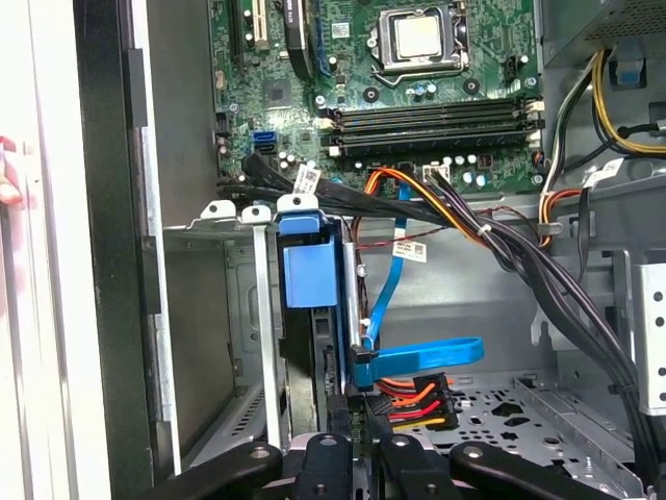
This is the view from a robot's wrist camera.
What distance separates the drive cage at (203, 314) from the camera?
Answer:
10.7 inches
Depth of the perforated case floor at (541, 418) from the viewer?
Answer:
10.3 inches
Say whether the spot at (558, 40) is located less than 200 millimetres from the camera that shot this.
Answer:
no
